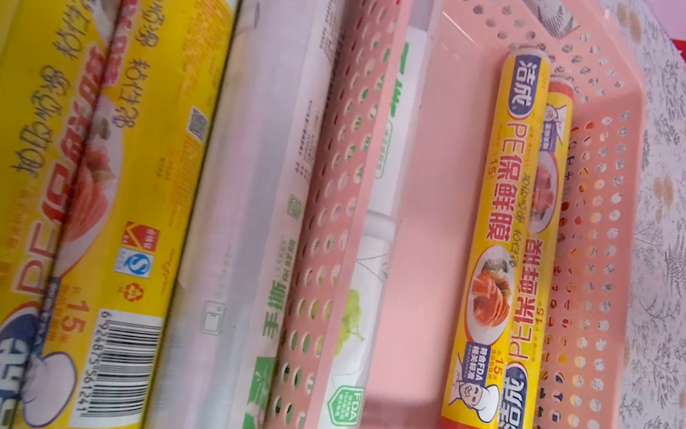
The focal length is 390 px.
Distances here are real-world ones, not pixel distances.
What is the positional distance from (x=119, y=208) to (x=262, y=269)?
55 mm

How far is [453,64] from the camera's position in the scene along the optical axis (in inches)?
12.27

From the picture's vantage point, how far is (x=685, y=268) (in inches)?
20.75

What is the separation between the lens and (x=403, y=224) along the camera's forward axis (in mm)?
268

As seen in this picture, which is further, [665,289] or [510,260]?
[665,289]

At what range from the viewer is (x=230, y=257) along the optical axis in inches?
6.82

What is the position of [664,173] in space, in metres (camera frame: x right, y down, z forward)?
(0.470, -0.059, 0.515)

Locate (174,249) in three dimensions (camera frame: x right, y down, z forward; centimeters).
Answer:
(-6.8, 1.5, 17.6)

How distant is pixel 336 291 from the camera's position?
0.15 metres

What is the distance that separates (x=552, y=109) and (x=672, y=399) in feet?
1.50

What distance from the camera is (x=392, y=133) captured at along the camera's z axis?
0.705ft

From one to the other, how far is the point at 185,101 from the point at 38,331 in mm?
97

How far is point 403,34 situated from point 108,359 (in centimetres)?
17.0

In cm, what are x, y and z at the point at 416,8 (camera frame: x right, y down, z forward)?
(4.4, -10.8, 23.6)

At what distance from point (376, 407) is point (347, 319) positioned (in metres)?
0.09

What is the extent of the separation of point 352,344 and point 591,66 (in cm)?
29.8

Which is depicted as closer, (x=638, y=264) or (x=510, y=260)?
(x=510, y=260)

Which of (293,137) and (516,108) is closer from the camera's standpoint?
(293,137)

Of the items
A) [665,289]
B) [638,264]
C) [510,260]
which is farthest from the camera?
[665,289]

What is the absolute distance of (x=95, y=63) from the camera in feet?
0.58

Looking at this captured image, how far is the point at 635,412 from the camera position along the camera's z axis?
1.316 ft

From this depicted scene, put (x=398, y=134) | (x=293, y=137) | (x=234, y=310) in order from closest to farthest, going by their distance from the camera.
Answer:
(x=234, y=310)
(x=293, y=137)
(x=398, y=134)

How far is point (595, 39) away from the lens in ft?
0.97
